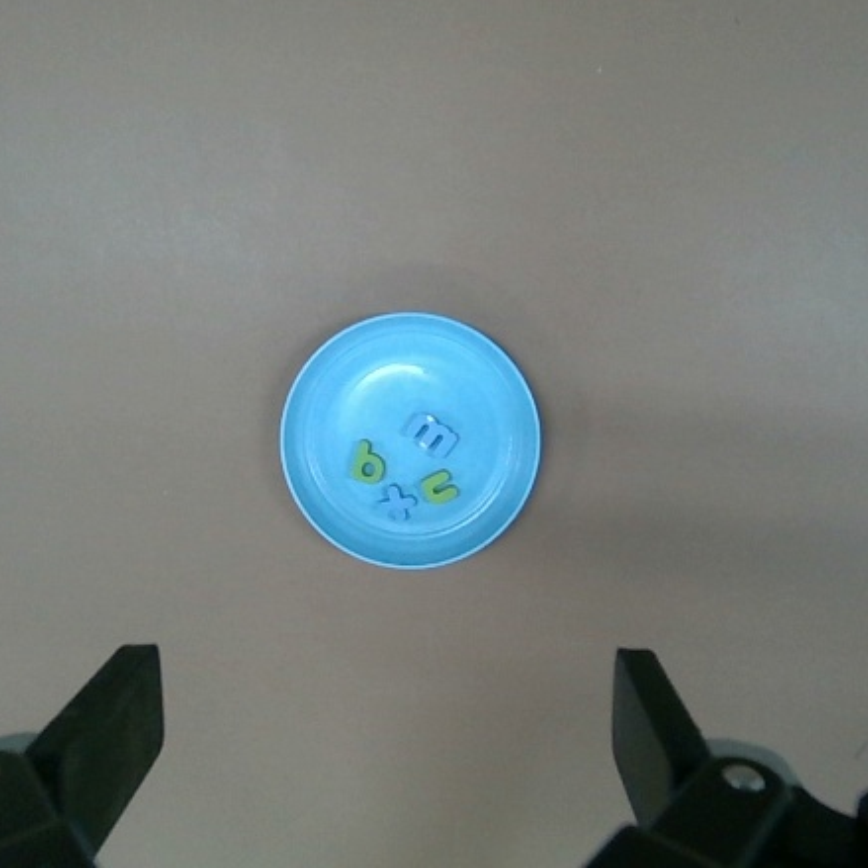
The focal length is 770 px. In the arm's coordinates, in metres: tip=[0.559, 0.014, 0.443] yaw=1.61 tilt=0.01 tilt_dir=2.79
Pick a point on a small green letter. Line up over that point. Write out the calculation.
Small green letter: at (370, 467)
Going straight down, the gripper lands at: (421, 436)
Error right in the image ≈ -0.041 m
Error up in the image ≈ -0.023 m
Image right, in the arm's axes = (cos(yaw), sin(yaw)) = (cos(1.61), sin(1.61)) = (-0.039, 0.999)
Image up, in the arm's axes = (-sin(yaw), cos(yaw)) = (-0.999, -0.039)
Move = error right * image right + error up * image up = -0.041 * (-0.039, 0.999) + (-0.023) * (-0.999, -0.039) = (0.025, -0.040) m
Goal = tip + move = (0.559, 0.014) + (0.025, -0.040) = (0.584, -0.026) m
Length of the move = sqrt(0.025^2 + (-0.040)^2) = 0.047 m
Lined up before the move (within 0.02 m)? 0.047 >= 0.02, so no
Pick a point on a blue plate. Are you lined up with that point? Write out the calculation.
Blue plate: at (410, 432)
Going straight down, the gripper lands at: (421, 436)
Error right in the image ≈ -0.009 m
Error up in the image ≈ 0.004 m
Image right, in the arm's axes = (cos(yaw), sin(yaw)) = (cos(1.61), sin(1.61)) = (-0.039, 0.999)
Image up, in the arm's axes = (-sin(yaw), cos(yaw)) = (-0.999, -0.039)
Move = error right * image right + error up * image up = -0.009 * (-0.039, 0.999) + 0.004 * (-0.999, -0.039) = (-0.004, -0.009) m
Goal = tip + move = (0.559, 0.014) + (-0.004, -0.009) = (0.555, 0.005) m
Length of the move = sqrt((-0.004)^2 + (-0.009)^2) = 0.010 m
Lined up (within 0.02 m)? 0.010 < 0.02, so yes
